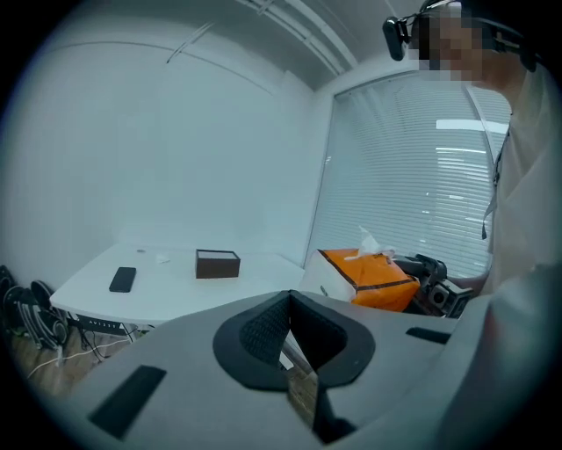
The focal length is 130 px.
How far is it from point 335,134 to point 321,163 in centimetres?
31.2

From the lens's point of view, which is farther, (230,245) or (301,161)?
(301,161)

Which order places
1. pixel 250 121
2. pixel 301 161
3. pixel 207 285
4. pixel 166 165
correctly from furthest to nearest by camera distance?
pixel 301 161 > pixel 250 121 > pixel 166 165 > pixel 207 285

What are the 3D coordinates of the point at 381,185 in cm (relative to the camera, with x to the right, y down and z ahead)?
(60.0, -24.7, 70.5)

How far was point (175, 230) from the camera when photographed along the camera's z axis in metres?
0.753

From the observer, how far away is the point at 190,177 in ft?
2.498

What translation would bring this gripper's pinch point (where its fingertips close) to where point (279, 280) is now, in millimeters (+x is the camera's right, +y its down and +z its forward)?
(-39, 271, 637)

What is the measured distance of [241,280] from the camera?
2.122 feet

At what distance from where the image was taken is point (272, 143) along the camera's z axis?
42.49 inches

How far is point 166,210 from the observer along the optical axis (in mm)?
699

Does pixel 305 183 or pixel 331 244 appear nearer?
pixel 331 244

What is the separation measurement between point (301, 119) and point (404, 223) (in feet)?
4.565

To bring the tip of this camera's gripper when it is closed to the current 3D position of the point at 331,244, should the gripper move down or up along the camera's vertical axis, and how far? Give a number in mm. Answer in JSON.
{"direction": "down", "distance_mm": 89}

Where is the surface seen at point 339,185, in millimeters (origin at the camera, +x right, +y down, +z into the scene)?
(413, -302, 948)

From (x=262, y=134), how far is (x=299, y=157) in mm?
452

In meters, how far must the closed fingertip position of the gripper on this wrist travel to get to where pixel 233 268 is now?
0.633

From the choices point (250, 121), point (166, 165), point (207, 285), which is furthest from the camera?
point (250, 121)

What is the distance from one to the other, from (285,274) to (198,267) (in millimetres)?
531

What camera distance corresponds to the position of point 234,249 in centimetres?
104.1

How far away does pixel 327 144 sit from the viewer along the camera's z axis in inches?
41.74

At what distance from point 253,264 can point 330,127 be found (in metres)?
1.363

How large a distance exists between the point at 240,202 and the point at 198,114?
2.417 feet

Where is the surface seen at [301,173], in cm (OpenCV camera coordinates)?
(16.1, -50.4, 123.3)

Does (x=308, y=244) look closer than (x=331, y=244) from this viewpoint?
No

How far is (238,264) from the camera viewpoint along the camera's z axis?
66.5 centimetres

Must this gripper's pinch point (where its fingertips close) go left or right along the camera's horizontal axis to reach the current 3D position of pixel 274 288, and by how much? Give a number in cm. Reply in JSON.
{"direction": "left", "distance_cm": 6.3}

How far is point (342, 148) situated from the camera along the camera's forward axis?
3.107ft
